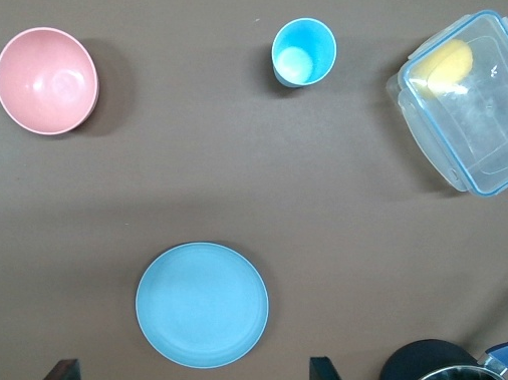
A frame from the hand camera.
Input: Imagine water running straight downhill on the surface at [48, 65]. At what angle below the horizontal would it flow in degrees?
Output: 28°.
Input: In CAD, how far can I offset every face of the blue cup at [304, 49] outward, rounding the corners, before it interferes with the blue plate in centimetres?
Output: 24.0 cm.
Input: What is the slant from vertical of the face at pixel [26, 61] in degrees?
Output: 45°.
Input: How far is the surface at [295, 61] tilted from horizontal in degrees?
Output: 4°.
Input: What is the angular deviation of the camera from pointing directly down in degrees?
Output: 5°.
